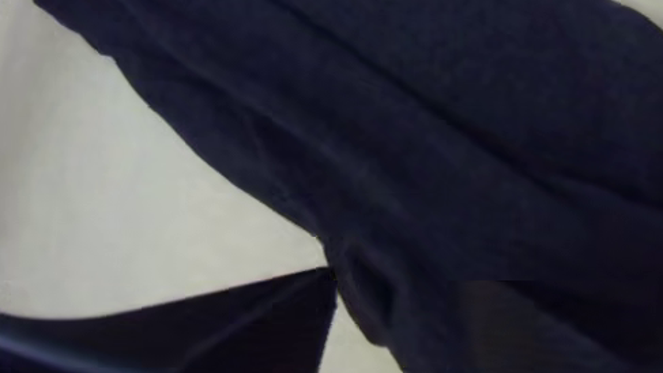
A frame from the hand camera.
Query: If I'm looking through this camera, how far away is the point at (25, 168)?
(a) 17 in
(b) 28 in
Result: a
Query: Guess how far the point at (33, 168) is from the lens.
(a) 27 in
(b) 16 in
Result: b
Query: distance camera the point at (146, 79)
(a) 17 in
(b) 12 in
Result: b
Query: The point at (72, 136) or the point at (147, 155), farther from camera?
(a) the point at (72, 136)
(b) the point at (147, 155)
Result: a
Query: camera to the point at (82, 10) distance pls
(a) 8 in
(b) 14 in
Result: b
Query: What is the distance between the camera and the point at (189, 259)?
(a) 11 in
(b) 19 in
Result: a
